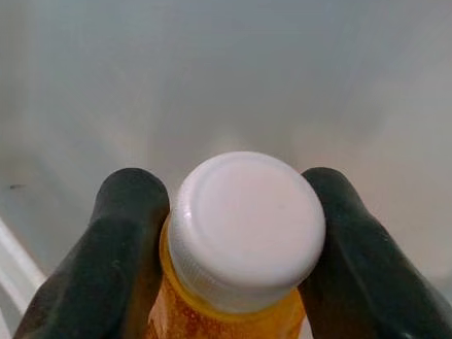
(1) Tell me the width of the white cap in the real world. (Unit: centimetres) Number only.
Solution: 2.7
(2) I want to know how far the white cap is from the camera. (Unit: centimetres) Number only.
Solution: 7.1
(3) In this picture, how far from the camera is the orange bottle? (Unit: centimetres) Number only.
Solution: 7.0
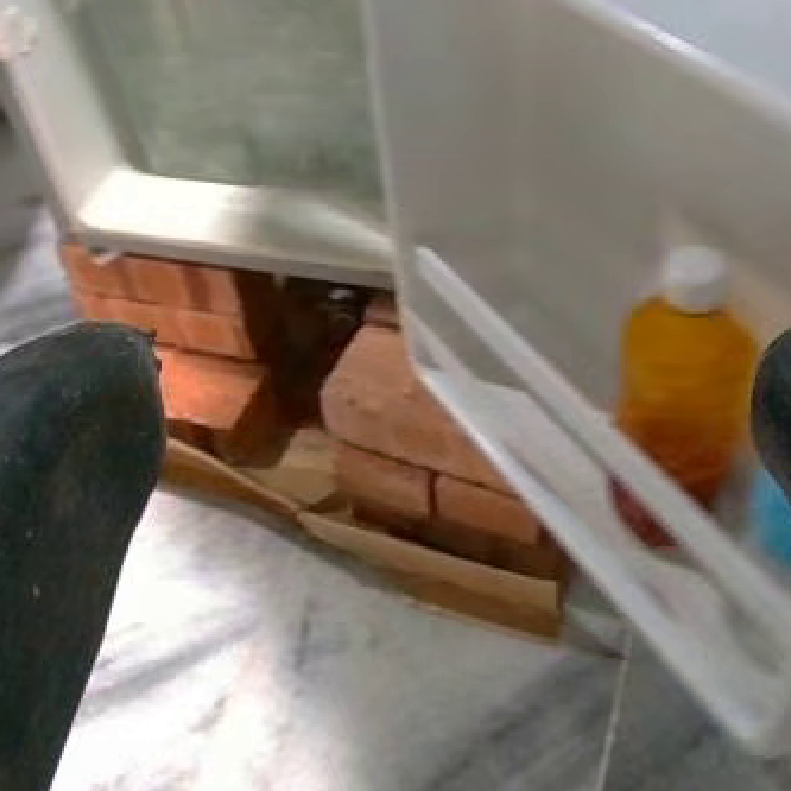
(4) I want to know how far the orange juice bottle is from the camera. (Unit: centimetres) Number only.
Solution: 48.0
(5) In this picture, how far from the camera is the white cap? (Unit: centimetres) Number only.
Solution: 46.5
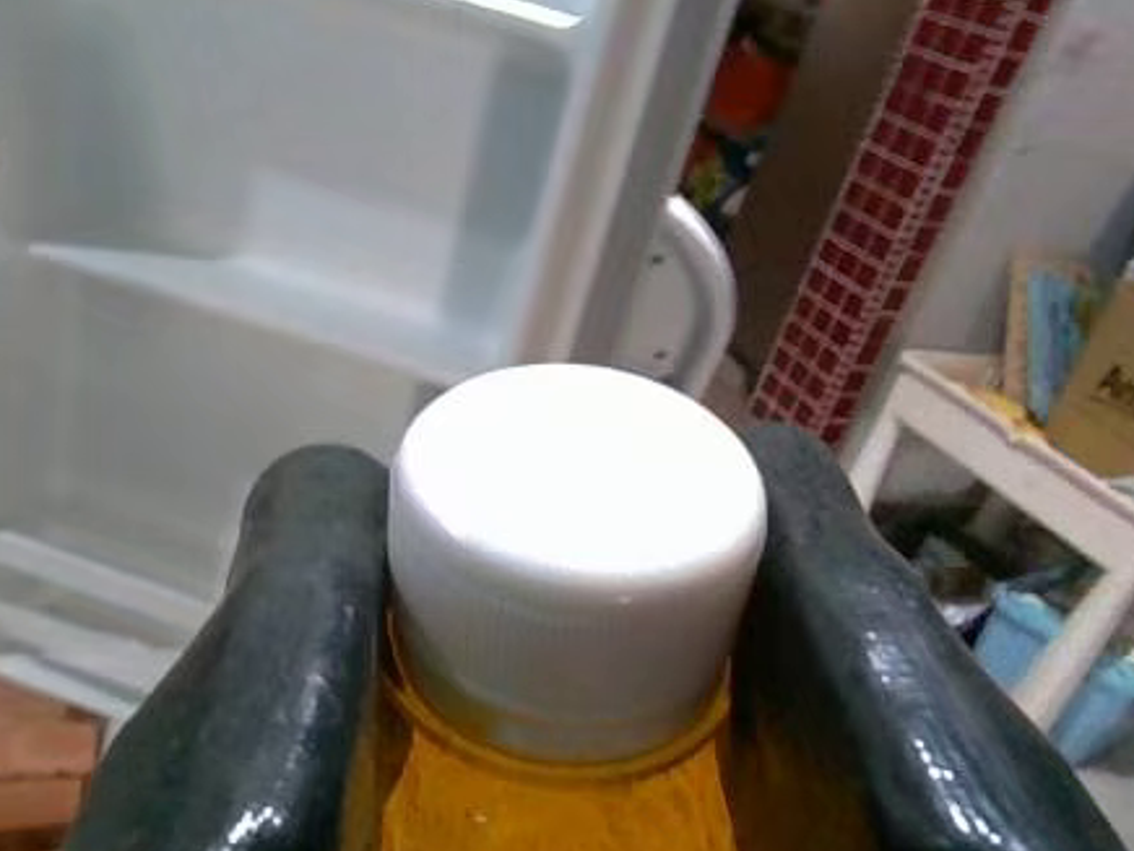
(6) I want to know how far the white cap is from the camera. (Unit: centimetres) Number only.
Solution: 7.4
